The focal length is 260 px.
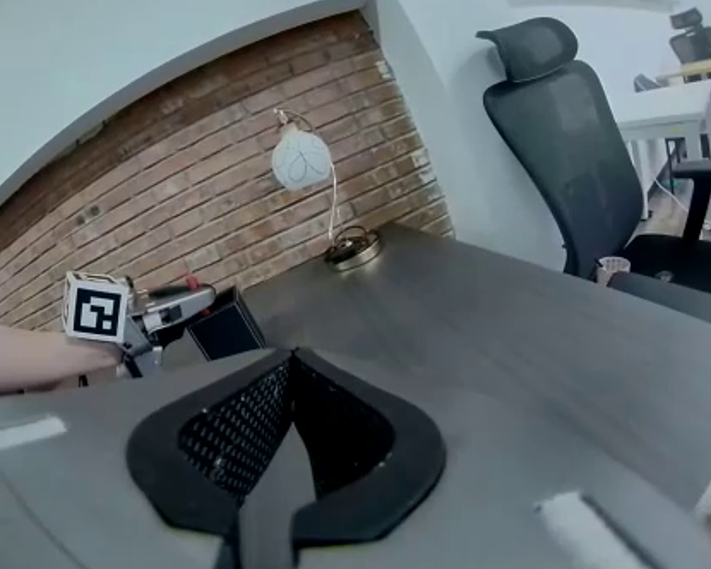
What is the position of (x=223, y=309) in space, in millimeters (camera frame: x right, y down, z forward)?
(-191, 43, 354)

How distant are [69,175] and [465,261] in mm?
1127

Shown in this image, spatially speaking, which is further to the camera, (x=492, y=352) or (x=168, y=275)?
(x=168, y=275)

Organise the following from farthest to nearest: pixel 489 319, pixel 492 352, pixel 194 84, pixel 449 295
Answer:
pixel 194 84 → pixel 449 295 → pixel 489 319 → pixel 492 352

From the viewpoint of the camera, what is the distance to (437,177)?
0.797m

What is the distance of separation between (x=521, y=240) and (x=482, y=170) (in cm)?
25.8

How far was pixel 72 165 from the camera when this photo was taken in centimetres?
45.4

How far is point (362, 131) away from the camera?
0.689 m

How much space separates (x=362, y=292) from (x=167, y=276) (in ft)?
2.013

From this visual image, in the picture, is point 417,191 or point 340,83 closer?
point 340,83

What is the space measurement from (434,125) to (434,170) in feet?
0.512

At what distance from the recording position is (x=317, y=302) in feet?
1.749

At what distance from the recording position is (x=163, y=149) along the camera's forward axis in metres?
0.543

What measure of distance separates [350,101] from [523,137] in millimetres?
481

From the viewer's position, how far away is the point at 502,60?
1.378ft

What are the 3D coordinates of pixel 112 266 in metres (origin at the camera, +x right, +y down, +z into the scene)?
(-0.768, -0.016, 0.609)

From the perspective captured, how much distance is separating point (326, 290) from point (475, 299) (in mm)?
306

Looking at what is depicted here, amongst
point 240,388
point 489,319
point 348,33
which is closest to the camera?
point 240,388

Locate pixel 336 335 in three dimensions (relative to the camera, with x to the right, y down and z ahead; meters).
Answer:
(-0.029, 0.080, 0.418)

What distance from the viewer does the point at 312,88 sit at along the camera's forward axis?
1.983 ft

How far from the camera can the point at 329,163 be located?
1.675 ft

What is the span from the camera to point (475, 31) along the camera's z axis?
491 mm
